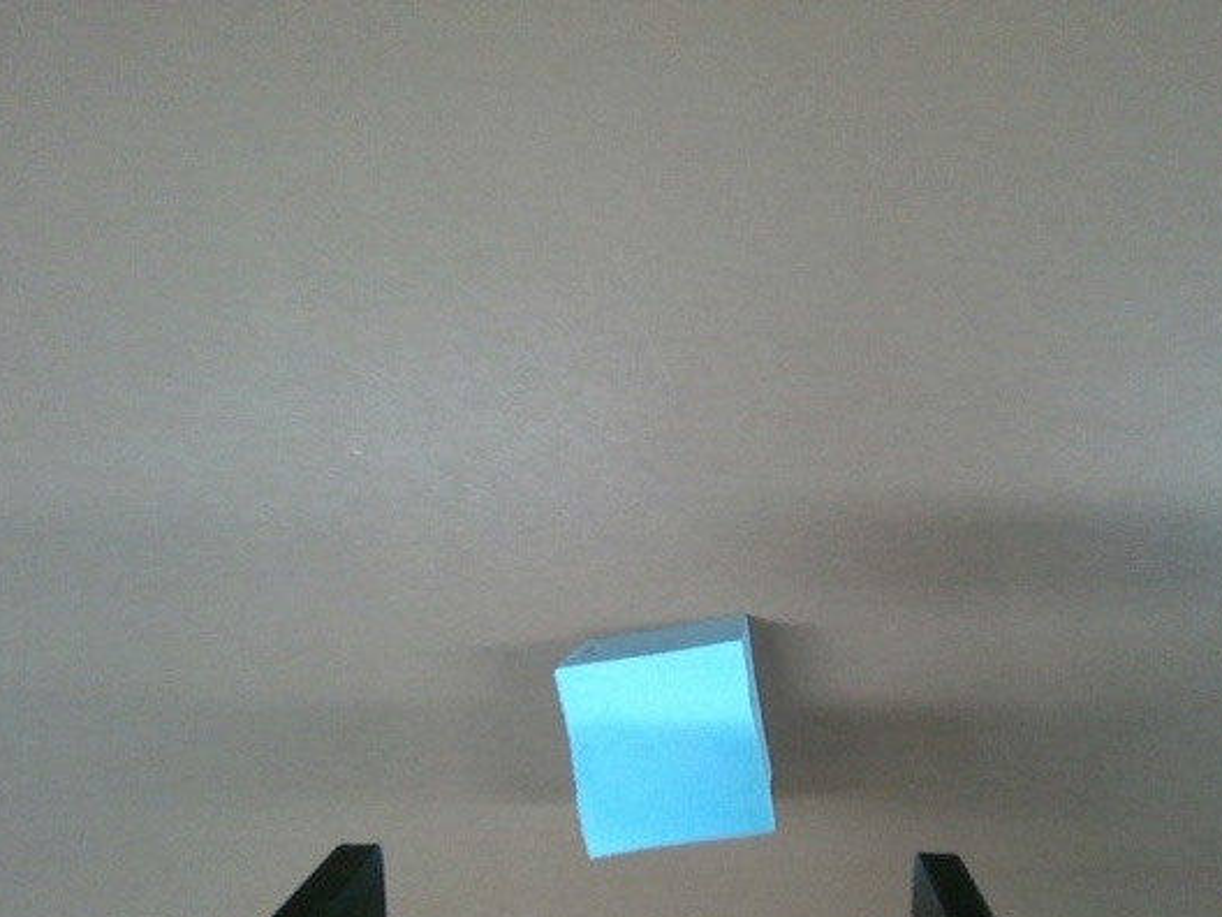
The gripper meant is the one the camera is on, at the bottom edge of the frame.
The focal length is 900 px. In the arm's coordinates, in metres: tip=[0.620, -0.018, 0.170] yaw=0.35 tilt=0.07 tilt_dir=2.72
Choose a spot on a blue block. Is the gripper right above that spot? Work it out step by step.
Blue block: at (660, 707)
Where the gripper would land: (690, 757)
Offset right in the image ≈ -0.008 m
Offset up in the image ≈ 0.016 m
Image right, in the arm's axes = (cos(yaw), sin(yaw)) = (cos(0.35), sin(0.35)) = (0.939, 0.343)
Image up, in the arm's axes = (-sin(yaw), cos(yaw)) = (-0.343, 0.939)
Move = offset right × image right + offset up × image up = -0.008 × (0.939, 0.343) + 0.016 × (-0.343, 0.939) = (-0.013, 0.012) m
New position = tip + move = (0.620, -0.018) + (-0.013, 0.012) = (0.607, -0.006) m
Distance to move = √((-0.013)² + 0.012²) = 0.018 m
Lined up (within 0.02 m)? 0.018 < 0.02, so yes
